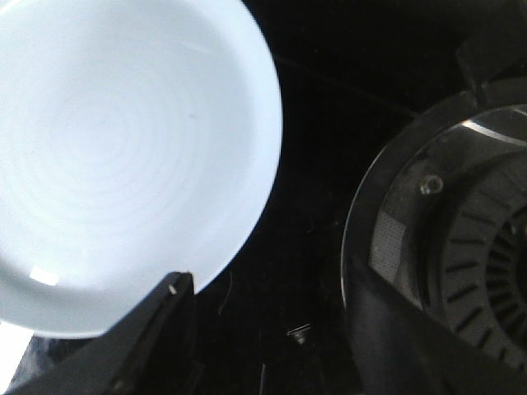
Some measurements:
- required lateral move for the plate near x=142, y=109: left
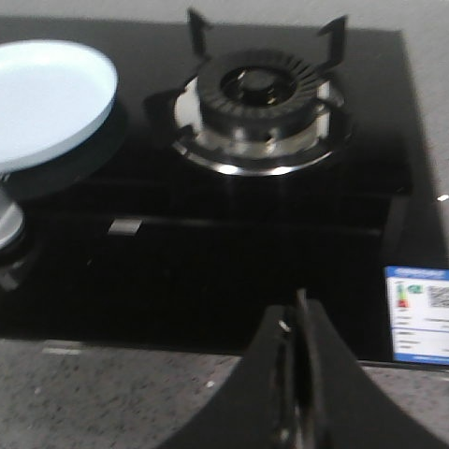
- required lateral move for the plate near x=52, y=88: left
